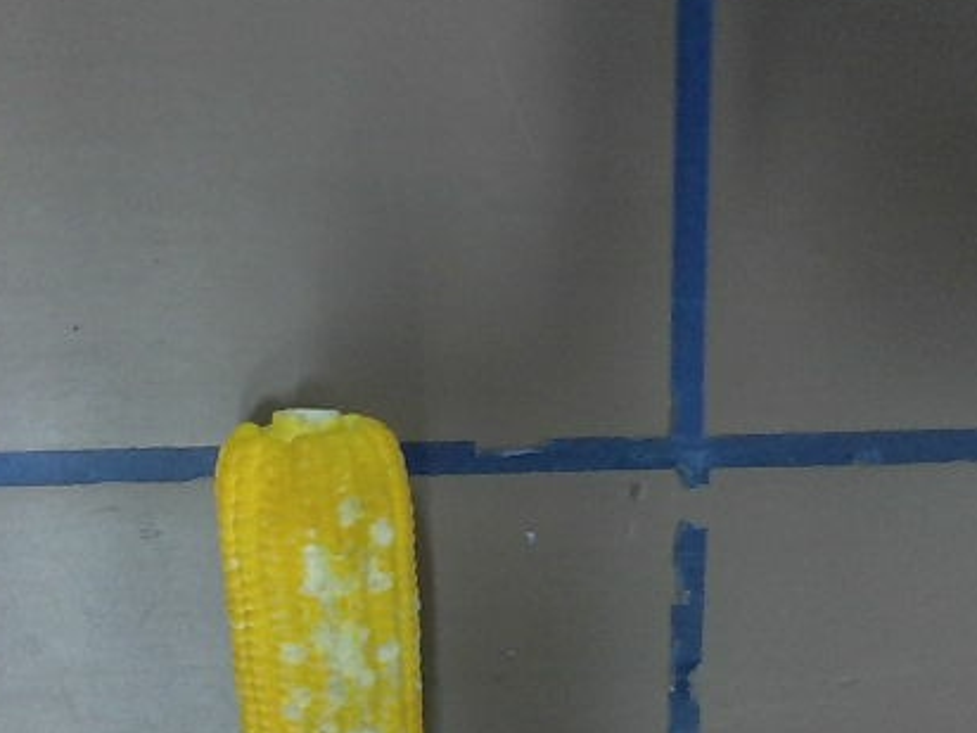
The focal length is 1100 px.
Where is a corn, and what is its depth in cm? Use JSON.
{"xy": [316, 506], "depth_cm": 26.8}
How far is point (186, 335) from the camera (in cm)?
30.5
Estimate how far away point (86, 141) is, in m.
0.293
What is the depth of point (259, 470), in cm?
27.2
